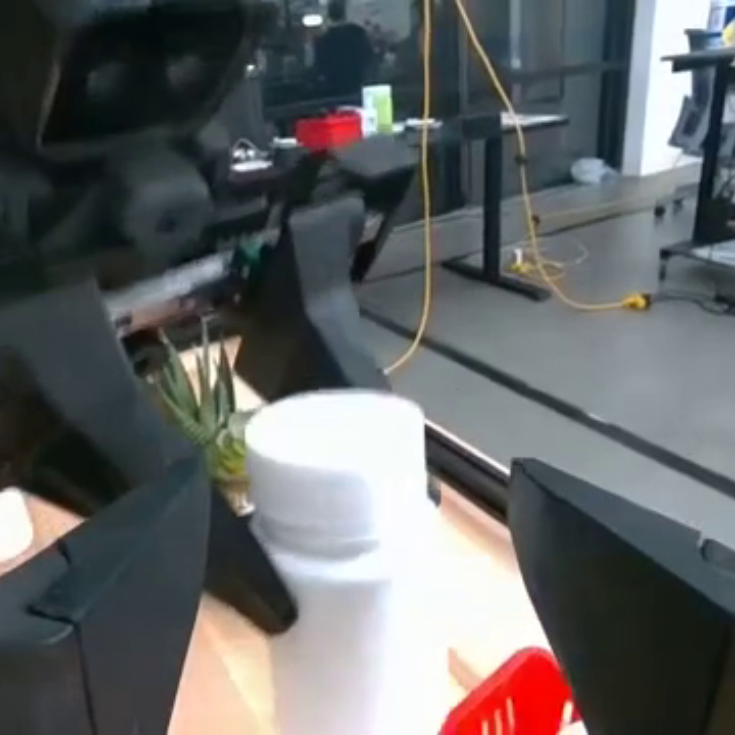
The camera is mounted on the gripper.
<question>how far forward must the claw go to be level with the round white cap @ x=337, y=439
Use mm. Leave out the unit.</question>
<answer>15</answer>
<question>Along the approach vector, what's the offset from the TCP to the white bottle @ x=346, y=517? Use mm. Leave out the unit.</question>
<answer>5</answer>
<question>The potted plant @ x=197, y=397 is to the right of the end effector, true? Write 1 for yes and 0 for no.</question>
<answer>0</answer>
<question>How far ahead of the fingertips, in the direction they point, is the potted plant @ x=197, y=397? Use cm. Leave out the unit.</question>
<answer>26.1</answer>
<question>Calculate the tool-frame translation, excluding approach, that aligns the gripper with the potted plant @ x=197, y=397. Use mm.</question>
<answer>left 76, then down 97</answer>
